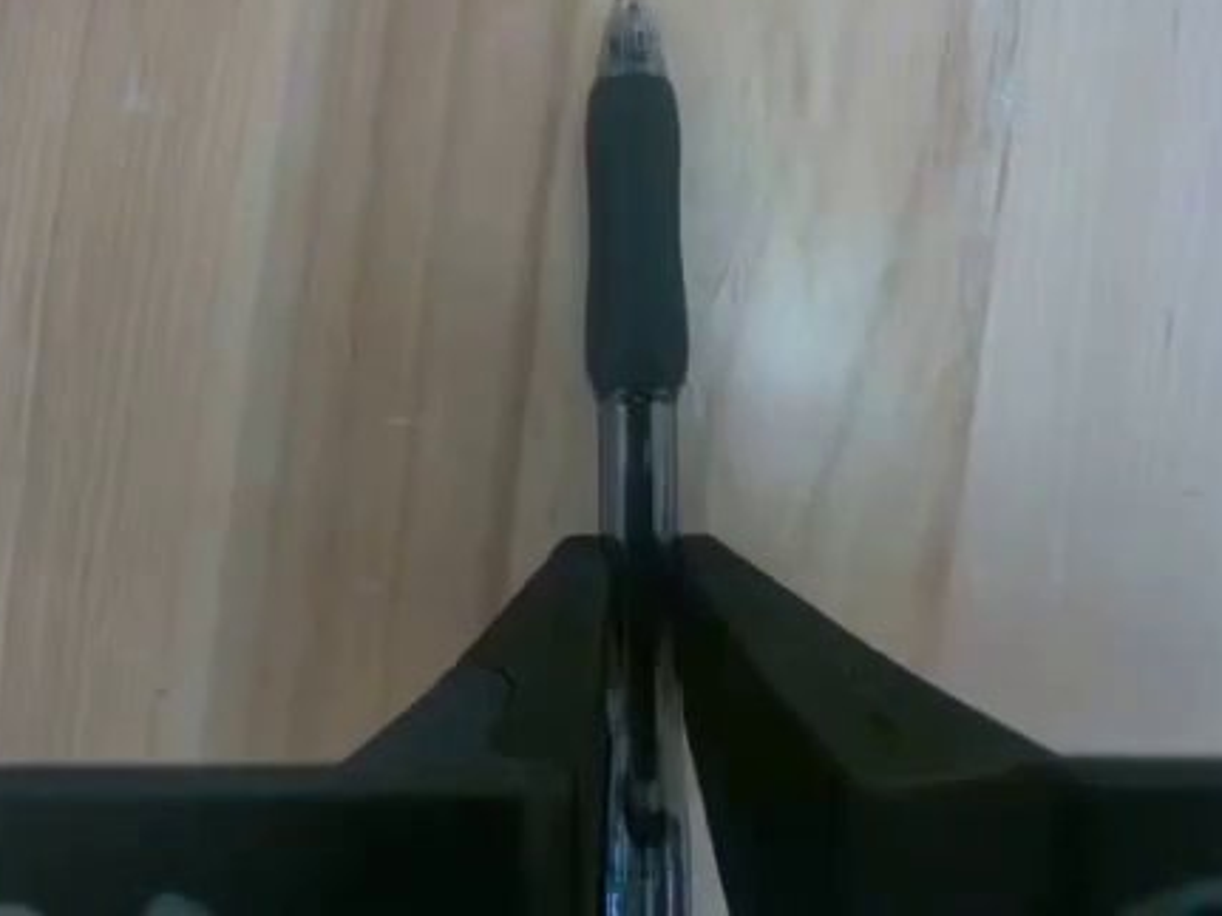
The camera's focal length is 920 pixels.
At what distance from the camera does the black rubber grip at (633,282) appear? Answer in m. 0.096 meters.
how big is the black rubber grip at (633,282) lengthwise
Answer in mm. 33 millimeters.
